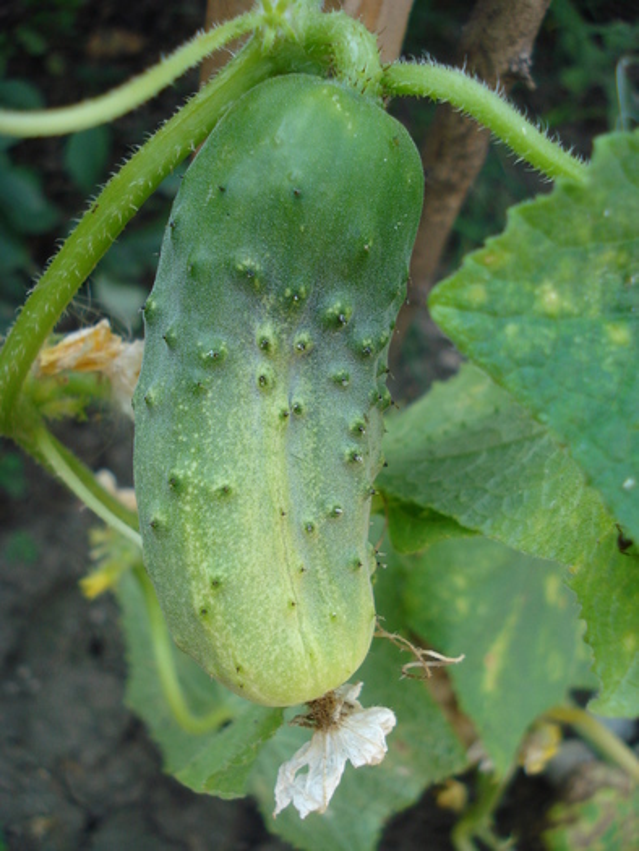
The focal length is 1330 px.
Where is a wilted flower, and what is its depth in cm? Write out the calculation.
Location: (333, 749)
Endpoints: (276, 814), (372, 707)
Span in the image = √((372 − 276)² + (814 − 707)²) = 144 px
Real span ≈ 2.5 cm
Distance = focal length × real span ÷ span in the image = 1330 × 2.5 ÷ 144 = 23.1 cm
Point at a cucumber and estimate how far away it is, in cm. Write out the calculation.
Location: (276, 386)
Endpoints: (247, 697), (305, 75)
Span in the image = √((305 − 247)² + (697 − 75)²) = 625 px
Real span ≈ 10.1 cm
Distance = focal length × real span ÷ span in the image = 1330 × 10.1 ÷ 625 = 21.5 cm
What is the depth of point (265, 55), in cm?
22.2
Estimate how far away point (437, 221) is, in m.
0.32
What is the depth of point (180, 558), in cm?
21.5
